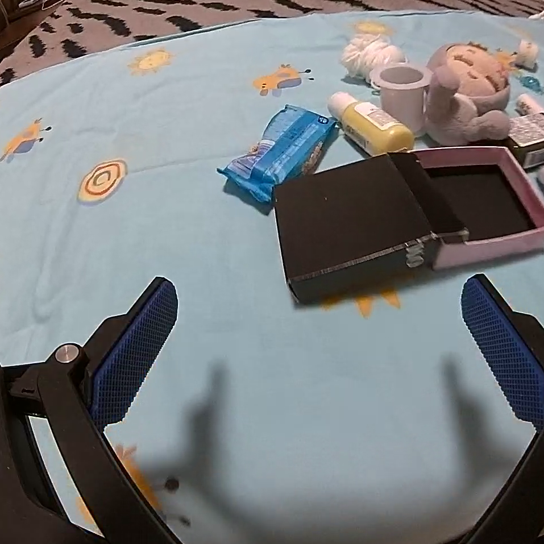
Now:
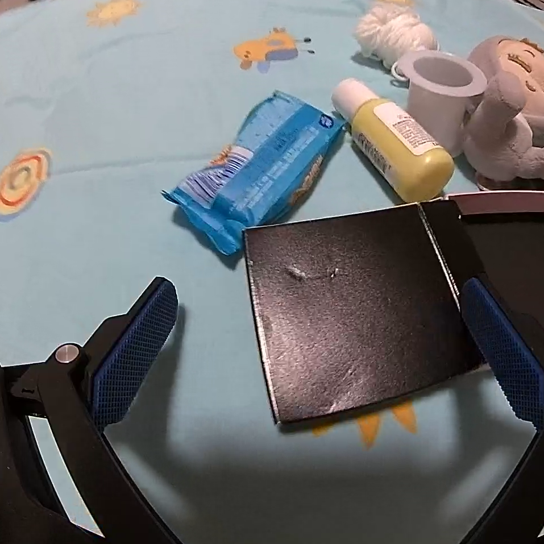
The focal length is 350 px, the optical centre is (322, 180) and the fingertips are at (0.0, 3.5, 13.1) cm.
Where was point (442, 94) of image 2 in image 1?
[400, 89]
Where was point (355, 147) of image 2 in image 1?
[346, 137]
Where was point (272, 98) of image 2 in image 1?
[284, 110]
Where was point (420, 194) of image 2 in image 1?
[388, 150]
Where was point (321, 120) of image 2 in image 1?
[319, 119]
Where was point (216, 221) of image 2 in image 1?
[254, 185]
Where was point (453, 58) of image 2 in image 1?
[408, 65]
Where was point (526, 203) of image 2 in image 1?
[476, 157]
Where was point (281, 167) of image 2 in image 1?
[294, 149]
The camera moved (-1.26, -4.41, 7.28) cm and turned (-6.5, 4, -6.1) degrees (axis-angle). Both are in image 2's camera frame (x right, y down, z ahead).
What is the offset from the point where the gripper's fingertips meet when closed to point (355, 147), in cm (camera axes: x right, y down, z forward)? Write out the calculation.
In image 1: (346, 137)
Lens distortion: small
With the camera's turn undone = (346, 137) rotated by (6.5, -4, 6.1) degrees = (328, 98)
Shift in y = 98 − 147 = -49 px
Pixels from centre = 98 − 180 = -82 px
Depth = (focal length × move down − pixels from centre × move ahead) / shift = (350 × (-4.41) − (-82) × 7.28) / (-49) = (-1543.5 − (-596.96)) / (-49) = -946.54 / (-49) = 19.3 cm
Right of the camera = (x − centre x) × depth / focal length = (355 − 322) × 19.3 / 350 = 1.8 cm
Down from the camera = (y − centre y) × depth / focal length = (147 − 180) × 19.3 / 350 = -1.8 cm
From the fingertips = (right, down, depth) − fingertips = (1.8, -1.8, 19.3) − (0.0, 3.5, 13.1) = (1.8, -5.3, 6.2) cm
Between the fingers? no
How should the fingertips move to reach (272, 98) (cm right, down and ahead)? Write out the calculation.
In image 1: (284, 110)
Lens distortion: small
With the camera's turn undone = (284, 110) rotated by (6.5, -4, 6.1) degrees = (268, 62)
Shift in y = 62 − 98 = -36 px
Pixels from centre = 62 − 180 = -118 px
Depth = (focal length × move down − pixels from centre × move ahead) / shift = (350 × (-4.41) − (-118) × 7.28) / (-36) = (-1543.5 − (-859.04)) / (-36) = -684.46 / (-36) = 19.0 cm
Right of the camera ≈ -2.8 cm
Down from the camera ≈ -4.6 cm
From the fingertips = (right, down, depth) − fingertips = (-2.8, -4.6, 19.0) − (0.0, 3.5, 13.1) = (-2.8, -8.1, 5.9) cm
Between the fingers? no
